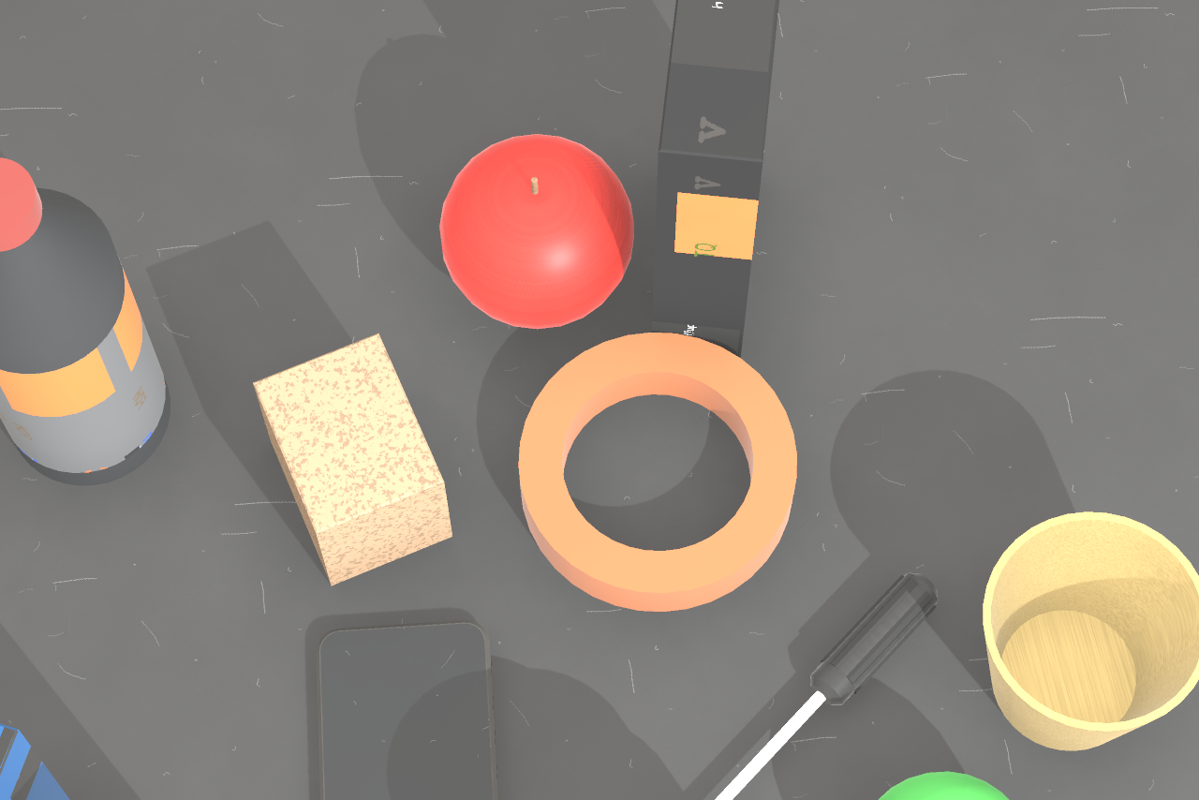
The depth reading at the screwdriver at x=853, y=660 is 108.7 cm.
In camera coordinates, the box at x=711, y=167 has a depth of 99.3 cm.
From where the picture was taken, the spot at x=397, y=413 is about 107.6 cm away.
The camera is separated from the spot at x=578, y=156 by 111.6 cm.
